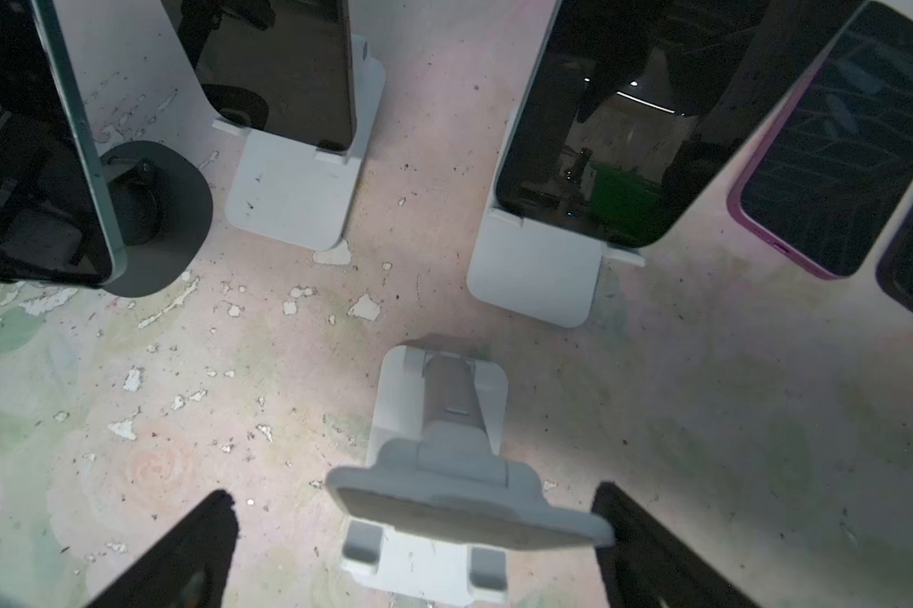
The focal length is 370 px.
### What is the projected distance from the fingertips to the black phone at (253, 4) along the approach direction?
97 millimeters

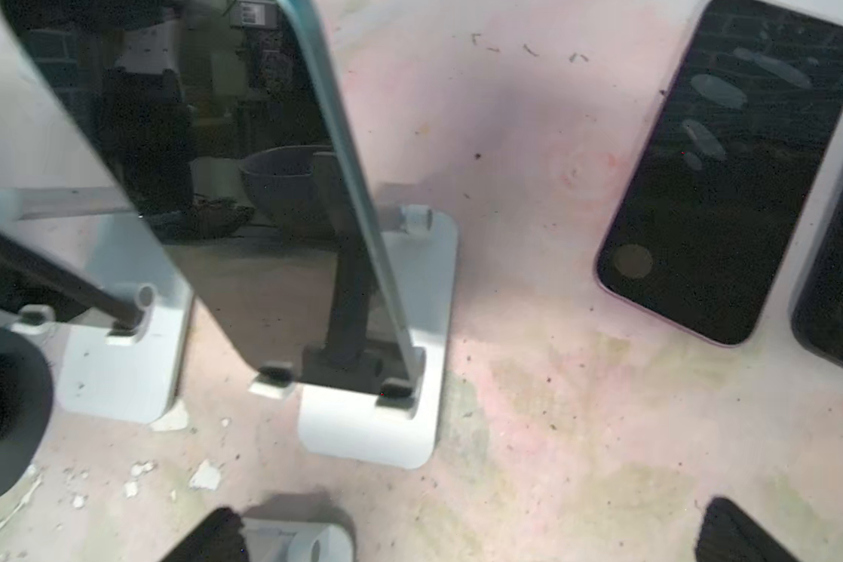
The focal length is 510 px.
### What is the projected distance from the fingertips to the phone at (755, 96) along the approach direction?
173 millimeters

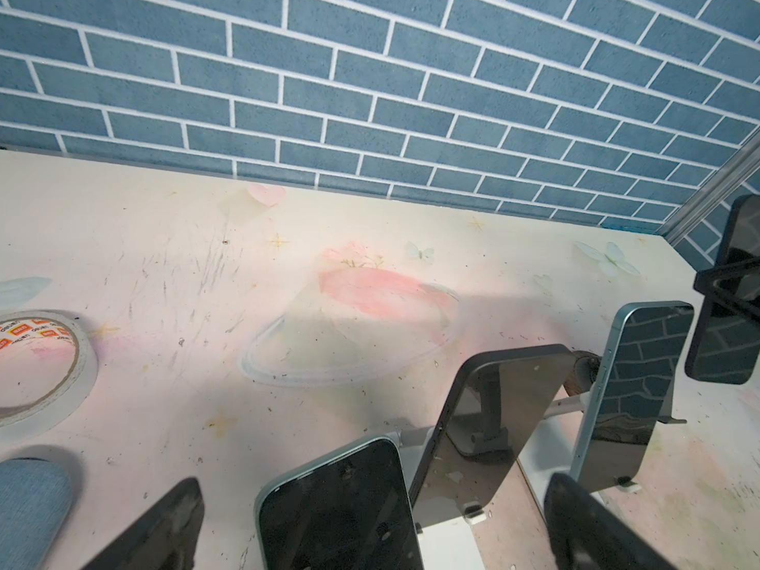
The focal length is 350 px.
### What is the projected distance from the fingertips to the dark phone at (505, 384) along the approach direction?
77 millimeters

